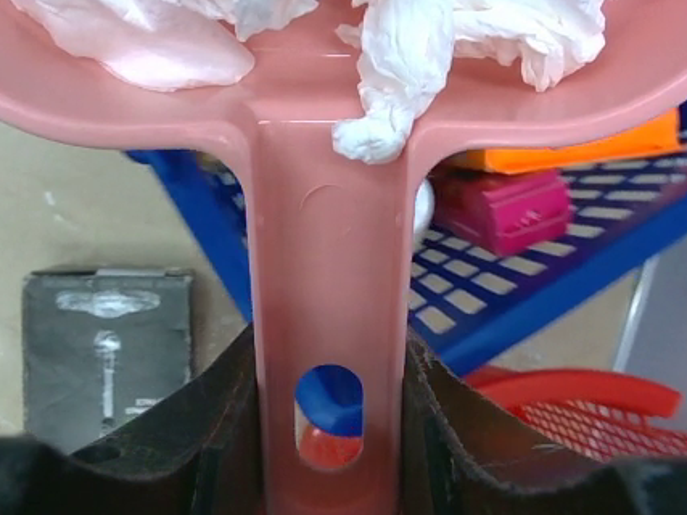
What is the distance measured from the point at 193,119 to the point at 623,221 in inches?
9.47

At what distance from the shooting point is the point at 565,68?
0.346 ft

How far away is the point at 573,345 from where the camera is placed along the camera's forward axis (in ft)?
1.613

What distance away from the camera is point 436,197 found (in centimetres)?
36.3

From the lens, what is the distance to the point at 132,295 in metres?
0.379

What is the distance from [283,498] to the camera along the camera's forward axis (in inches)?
4.74

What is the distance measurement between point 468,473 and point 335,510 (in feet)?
0.190

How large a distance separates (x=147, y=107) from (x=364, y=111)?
36 millimetres

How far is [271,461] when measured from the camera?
0.118m

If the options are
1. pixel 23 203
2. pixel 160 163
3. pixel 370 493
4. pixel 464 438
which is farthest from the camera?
pixel 23 203

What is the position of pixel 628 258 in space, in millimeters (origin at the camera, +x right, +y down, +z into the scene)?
(122, 0, 270)

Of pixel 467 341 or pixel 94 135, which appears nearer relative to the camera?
pixel 94 135

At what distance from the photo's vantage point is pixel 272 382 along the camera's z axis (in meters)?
0.113

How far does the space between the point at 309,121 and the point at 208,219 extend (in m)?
0.150

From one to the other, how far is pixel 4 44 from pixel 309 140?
0.053 meters

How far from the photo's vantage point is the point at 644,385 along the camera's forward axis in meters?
0.255

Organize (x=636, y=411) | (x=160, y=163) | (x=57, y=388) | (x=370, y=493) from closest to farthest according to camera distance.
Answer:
(x=370, y=493)
(x=160, y=163)
(x=636, y=411)
(x=57, y=388)

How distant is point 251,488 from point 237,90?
71 millimetres

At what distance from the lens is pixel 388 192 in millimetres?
102

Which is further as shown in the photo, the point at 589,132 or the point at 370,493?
the point at 370,493

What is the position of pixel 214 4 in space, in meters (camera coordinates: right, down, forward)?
(-0.021, -0.042, 0.104)

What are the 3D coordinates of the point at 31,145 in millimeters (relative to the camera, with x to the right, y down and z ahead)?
(-207, -74, 414)

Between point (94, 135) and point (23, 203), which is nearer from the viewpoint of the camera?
point (94, 135)
